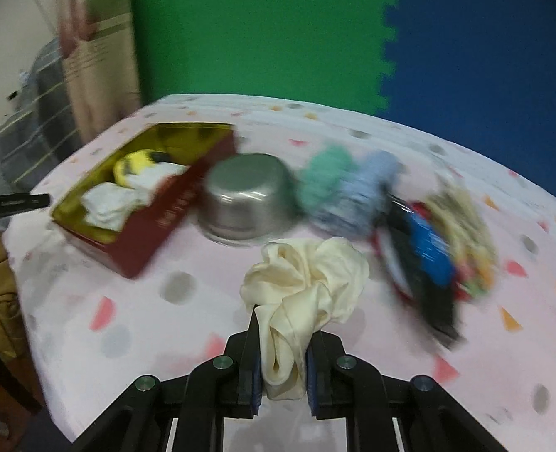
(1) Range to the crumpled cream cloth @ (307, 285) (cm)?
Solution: The crumpled cream cloth @ (307, 285) sits about 10.4 centimeters away.
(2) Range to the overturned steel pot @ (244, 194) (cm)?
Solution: The overturned steel pot @ (244, 194) sits about 23.4 centimeters away.
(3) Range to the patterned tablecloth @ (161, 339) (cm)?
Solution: The patterned tablecloth @ (161, 339) sits about 17.2 centimeters away.
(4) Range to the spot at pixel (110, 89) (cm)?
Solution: The spot at pixel (110, 89) sits about 57.1 centimeters away.
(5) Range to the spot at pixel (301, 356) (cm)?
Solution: The spot at pixel (301, 356) sits about 8.6 centimeters away.
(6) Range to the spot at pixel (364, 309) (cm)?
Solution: The spot at pixel (364, 309) sits about 18.7 centimeters away.
